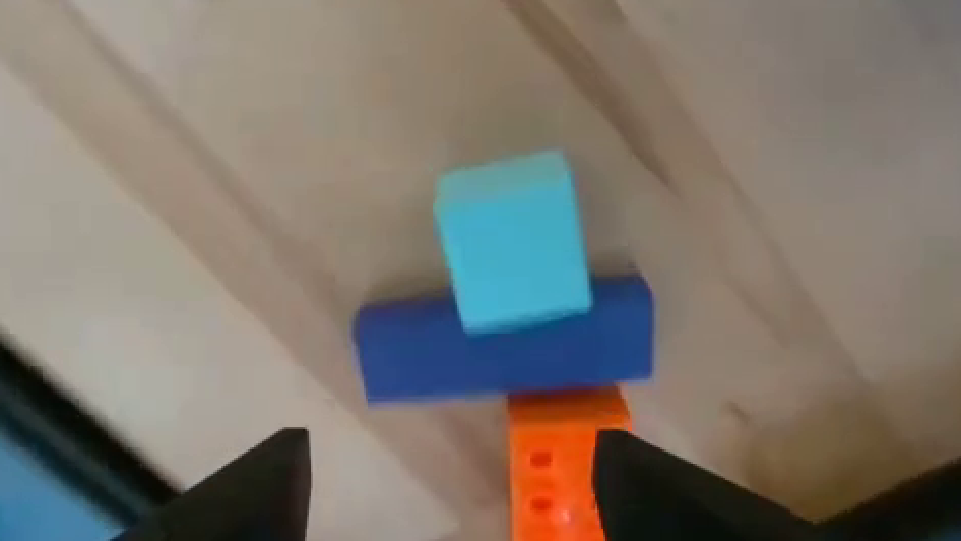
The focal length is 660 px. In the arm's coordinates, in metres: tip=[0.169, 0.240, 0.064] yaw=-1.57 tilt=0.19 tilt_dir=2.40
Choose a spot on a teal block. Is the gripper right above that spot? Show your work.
Teal block: at (506, 200)
Where the gripper would land: (471, 318)
Gap right in the image: about 0.006 m
Gap up in the image: about 0.028 m
Image right, in the arm's axes = (cos(yaw), sin(yaw)) = (cos(-1.57), sin(-1.57)) = (0.001, -1.000)
Image up, in the arm's axes = (-sin(yaw), cos(yaw)) = (1.000, 0.001)
Move = gap right * image right + gap up * image up = 0.006 * (0.001, -1.000) + 0.028 * (1.000, 0.001) = (0.028, -0.006) m
Goal = tip + move = (0.169, 0.240) + (0.028, -0.006) = (0.197, 0.234) m
Length of the move = sqrt(0.028^2 + (-0.006)^2) = 0.029 m
Lined up (within 0.02 m)? 0.029 >= 0.02, so no
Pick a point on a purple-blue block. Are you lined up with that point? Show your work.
Purple-blue block: at (425, 363)
Where the gripper would land: (471, 318)
Gap right in the image: about -0.010 m
Gap up in the image: about -0.017 m
Image right, in the arm's axes = (cos(yaw), sin(yaw)) = (cos(-1.57), sin(-1.57)) = (0.001, -1.000)
Image up, in the arm's axes = (-sin(yaw), cos(yaw)) = (1.000, 0.001)
Move = gap right * image right + gap up * image up = -0.010 * (0.001, -1.000) + (-0.017) * (1.000, 0.001) = (-0.017, 0.010) m
Goal = tip + move = (0.169, 0.240) + (-0.017, 0.010) = (0.152, 0.250) m
Length of the move = sqrt((-0.017)^2 + 0.010^2) = 0.01972 m
Lined up (within 0.02 m)? 0.01972 < 0.02, so yes
